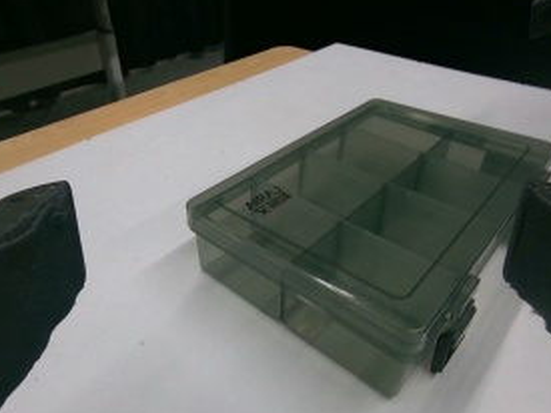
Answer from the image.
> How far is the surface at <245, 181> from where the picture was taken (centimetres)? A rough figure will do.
25
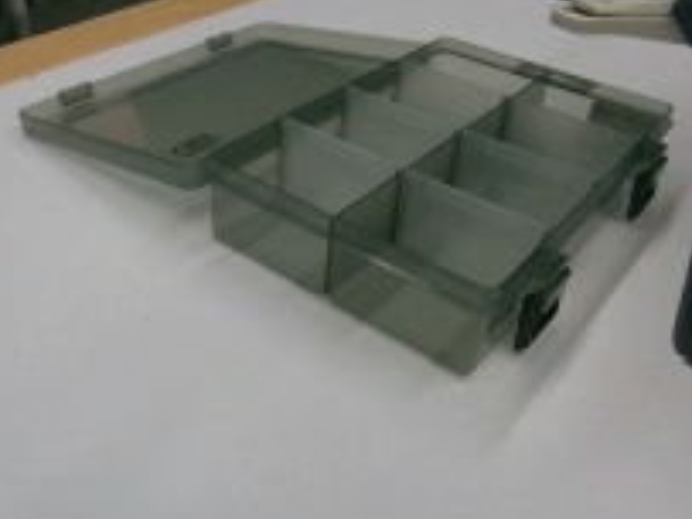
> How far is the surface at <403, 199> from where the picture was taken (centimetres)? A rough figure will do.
31
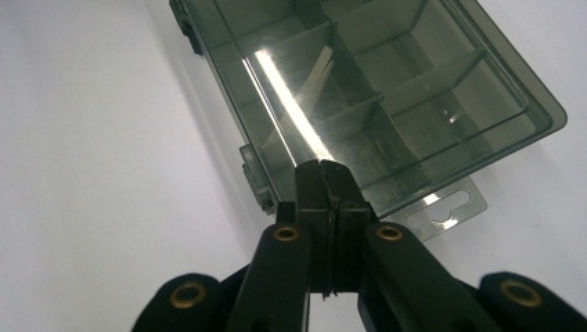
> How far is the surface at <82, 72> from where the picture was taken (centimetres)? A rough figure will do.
20
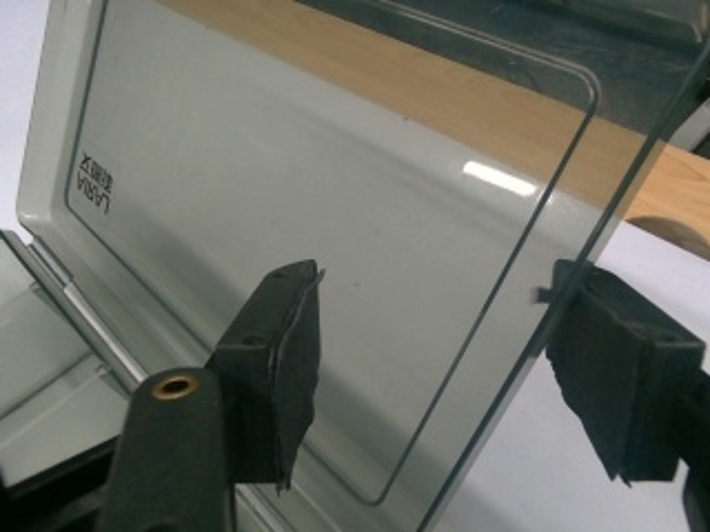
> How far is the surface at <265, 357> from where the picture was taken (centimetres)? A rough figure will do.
7
